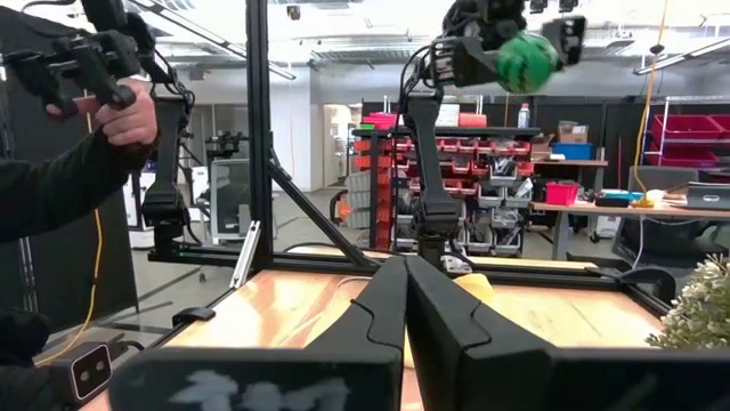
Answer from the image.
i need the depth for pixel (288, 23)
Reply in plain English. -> Maybe 4.44 m.
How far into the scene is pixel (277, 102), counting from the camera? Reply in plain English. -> It's roughly 4.84 m from the lens.
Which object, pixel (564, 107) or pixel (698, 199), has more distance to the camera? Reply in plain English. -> Farther: pixel (564, 107)
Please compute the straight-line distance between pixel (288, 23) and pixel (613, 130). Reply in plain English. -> It's about 3.83 m.
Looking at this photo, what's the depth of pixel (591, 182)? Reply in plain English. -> 3.65 m, roughly.
